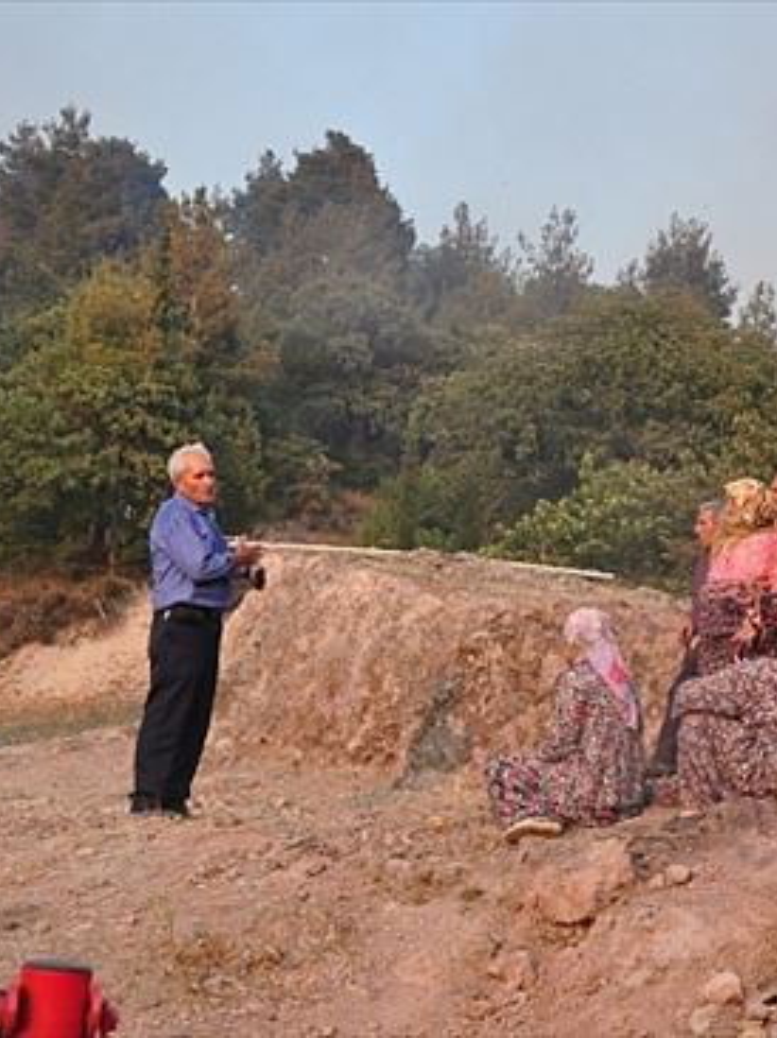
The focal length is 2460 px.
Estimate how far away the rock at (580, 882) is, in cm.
710.5
